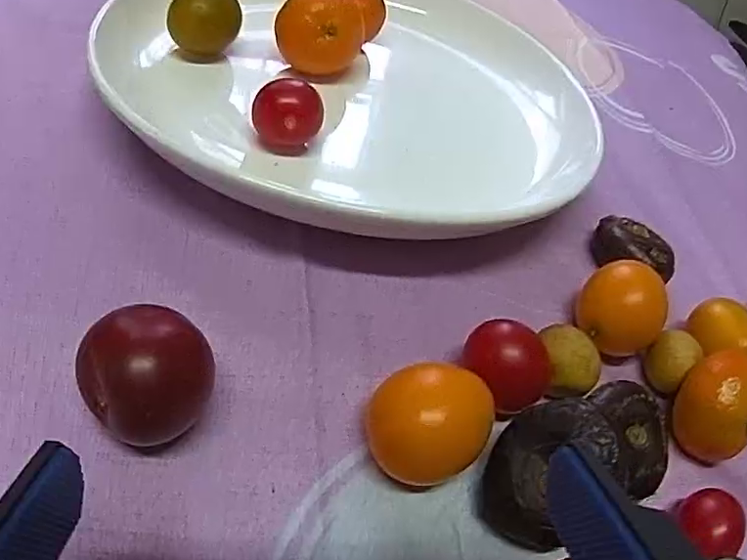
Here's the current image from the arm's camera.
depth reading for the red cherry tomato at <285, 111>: 23.8 cm.
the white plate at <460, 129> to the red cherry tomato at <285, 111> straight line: 10.4 cm.
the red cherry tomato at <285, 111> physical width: 3.0 cm.
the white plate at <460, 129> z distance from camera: 29.5 cm.
